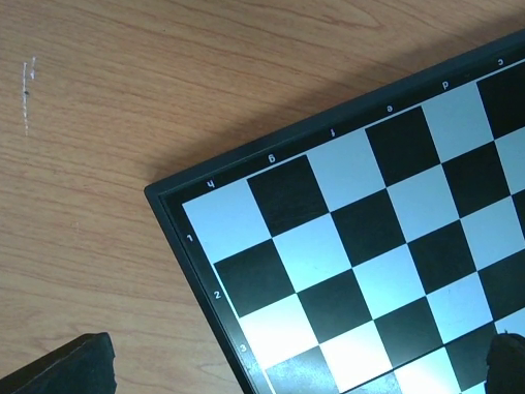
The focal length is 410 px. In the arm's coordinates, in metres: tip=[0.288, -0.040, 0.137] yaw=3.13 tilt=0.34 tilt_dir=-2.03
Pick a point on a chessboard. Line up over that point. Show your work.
Chessboard: at (358, 249)
Going straight down, the gripper lands at: (267, 255)
Offset right in the image: about 0.046 m
Offset up in the image: about 0.002 m
Image right, in the arm's axes = (cos(yaw), sin(yaw)) = (cos(3.13), sin(3.13)) = (-1.000, 0.012)
Image up, in the arm's axes = (-sin(yaw), cos(yaw)) = (-0.012, -1.000)
Move = offset right * image right + offset up * image up = 0.046 * (-1.000, 0.012) + 0.002 * (-0.012, -1.000) = (-0.046, -0.001) m
New position = tip + move = (0.288, -0.040) + (-0.046, -0.001) = (0.242, -0.041) m
Length of the move = sqrt((-0.046)^2 + (-0.001)^2) = 0.046 m
Lined up to begin with (within 0.02 m)? 0.046 >= 0.02, so no
